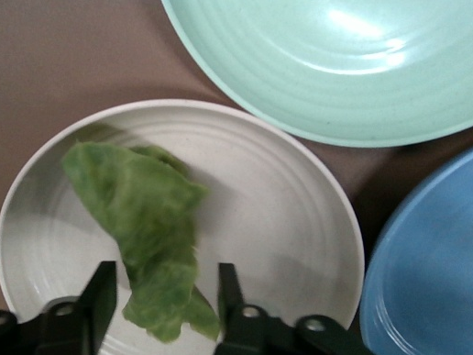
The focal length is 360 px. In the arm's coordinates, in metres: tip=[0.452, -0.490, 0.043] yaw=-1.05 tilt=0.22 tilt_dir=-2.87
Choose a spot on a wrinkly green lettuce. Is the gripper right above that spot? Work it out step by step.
Wrinkly green lettuce: pixel (145, 227)
Going straight down, the gripper lands at: (167, 289)
Gap right in the image ~ -0.007 m
Gap up in the image ~ 0.036 m
Image right, in the arm's axes = (cos(yaw), sin(yaw)) = (cos(-1.05), sin(-1.05)) = (0.498, -0.867)
Image up, in the arm's axes = (-sin(yaw), cos(yaw)) = (0.867, 0.498)
Move = gap right * image right + gap up * image up = -0.007 * (0.498, -0.867) + 0.036 * (0.867, 0.498) = (0.028, 0.024) m
Goal = tip + move = (0.452, -0.490) + (0.028, 0.024) = (0.480, -0.466) m
Distance to move = sqrt(0.028**2 + 0.024**2) = 0.037 m
Lined up (within 0.02 m)? 0.037 >= 0.02, so no
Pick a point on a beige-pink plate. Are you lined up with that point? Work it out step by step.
Beige-pink plate: pixel (287, 210)
Going straight down, the gripper lands at: (167, 289)
Gap right in the image ~ 0.061 m
Gap up in the image ~ 0.025 m
Image right, in the arm's axes = (cos(yaw), sin(yaw)) = (cos(-1.05), sin(-1.05)) = (0.498, -0.867)
Image up, in the arm's axes = (-sin(yaw), cos(yaw)) = (0.867, 0.498)
Move = gap right * image right + gap up * image up = 0.061 * (0.498, -0.867) + 0.025 * (0.867, 0.498) = (0.052, -0.040) m
Goal = tip + move = (0.452, -0.490) + (0.052, -0.040) = (0.504, -0.530) m
Distance to move = sqrt(0.052**2 + (-0.040)**2) = 0.066 m
Lined up (within 0.02 m)? 0.066 >= 0.02, so no
